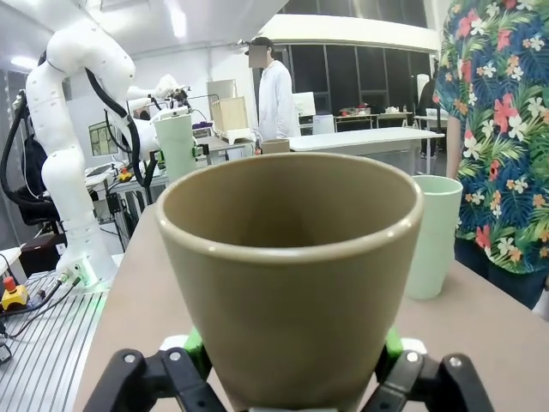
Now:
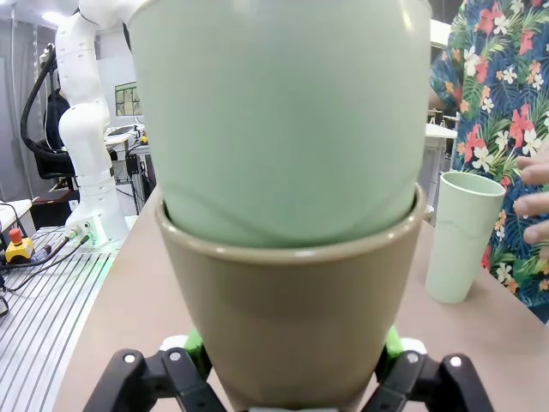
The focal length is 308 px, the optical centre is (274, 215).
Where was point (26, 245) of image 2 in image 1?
[20, 292]
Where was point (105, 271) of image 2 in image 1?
[100, 309]
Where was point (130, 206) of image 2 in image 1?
[116, 244]
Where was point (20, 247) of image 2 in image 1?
[15, 294]
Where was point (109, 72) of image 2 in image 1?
[79, 113]
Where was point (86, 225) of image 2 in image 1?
[76, 267]
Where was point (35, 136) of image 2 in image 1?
[16, 184]
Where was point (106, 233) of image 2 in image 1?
[96, 274]
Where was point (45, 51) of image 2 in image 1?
[18, 97]
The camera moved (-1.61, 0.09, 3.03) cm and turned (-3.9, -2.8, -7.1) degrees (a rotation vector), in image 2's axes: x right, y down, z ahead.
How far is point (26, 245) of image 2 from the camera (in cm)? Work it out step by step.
In image 1: (20, 292)
Lens distortion: too large to triangulate
Estimated depth ~ 69.1 cm
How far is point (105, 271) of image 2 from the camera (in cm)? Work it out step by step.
In image 1: (100, 309)
Lens distortion: too large to triangulate
Estimated depth ~ 68.9 cm
